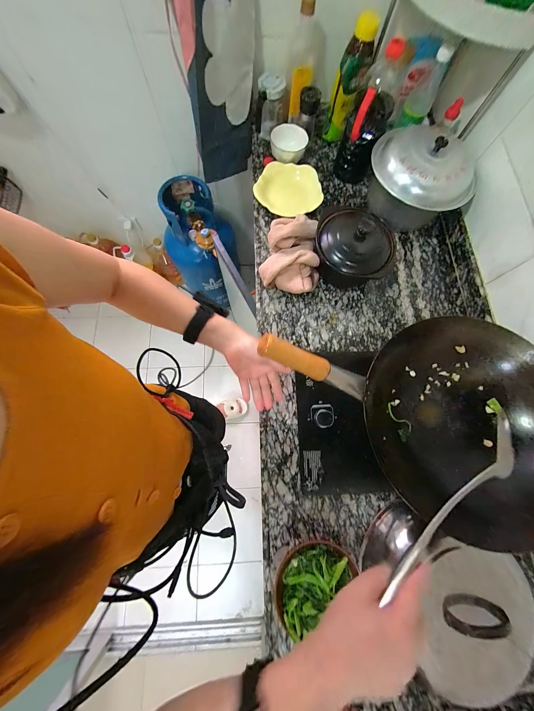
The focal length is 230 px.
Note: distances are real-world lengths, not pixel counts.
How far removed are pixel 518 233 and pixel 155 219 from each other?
1.382 metres

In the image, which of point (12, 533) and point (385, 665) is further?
point (385, 665)

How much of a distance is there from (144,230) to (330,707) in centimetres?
161.1

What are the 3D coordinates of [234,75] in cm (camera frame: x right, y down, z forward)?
(-9.0, -77.9, 64.7)

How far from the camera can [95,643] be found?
1.072m

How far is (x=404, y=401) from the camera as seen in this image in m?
0.495

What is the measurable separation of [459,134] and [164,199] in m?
0.939

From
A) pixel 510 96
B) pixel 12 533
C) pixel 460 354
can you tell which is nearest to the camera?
pixel 12 533

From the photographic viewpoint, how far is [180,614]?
1.137 metres

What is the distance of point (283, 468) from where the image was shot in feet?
1.724

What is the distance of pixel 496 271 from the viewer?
0.573 meters

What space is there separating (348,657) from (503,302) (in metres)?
0.729

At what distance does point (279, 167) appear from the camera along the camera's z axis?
71.0cm

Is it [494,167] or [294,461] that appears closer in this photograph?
[294,461]

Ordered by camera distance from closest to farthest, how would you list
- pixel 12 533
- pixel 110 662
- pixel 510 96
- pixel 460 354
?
pixel 12 533 < pixel 460 354 < pixel 510 96 < pixel 110 662

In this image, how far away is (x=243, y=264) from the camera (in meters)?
1.579

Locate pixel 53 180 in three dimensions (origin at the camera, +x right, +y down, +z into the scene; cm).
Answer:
(-81.5, -67.0, 88.9)

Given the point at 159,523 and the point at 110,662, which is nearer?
the point at 159,523

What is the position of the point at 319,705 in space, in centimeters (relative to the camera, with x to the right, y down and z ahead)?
(4.3, 28.8, 19.1)

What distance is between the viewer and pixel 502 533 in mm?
348

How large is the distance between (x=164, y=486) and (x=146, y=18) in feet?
3.332

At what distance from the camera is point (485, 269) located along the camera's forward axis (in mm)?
601

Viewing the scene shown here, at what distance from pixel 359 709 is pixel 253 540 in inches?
34.38
